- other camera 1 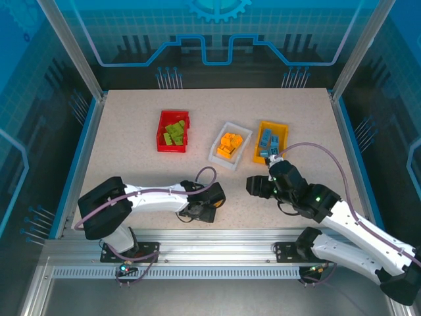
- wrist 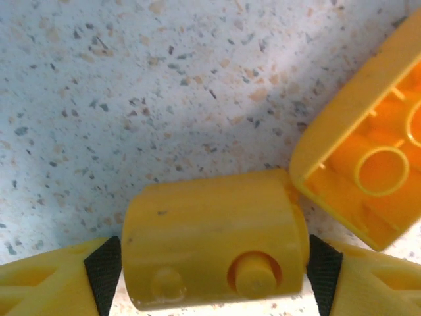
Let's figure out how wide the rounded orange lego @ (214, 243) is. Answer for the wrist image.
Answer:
1.9 inches.
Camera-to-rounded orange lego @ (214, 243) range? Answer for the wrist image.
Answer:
2.4 inches.
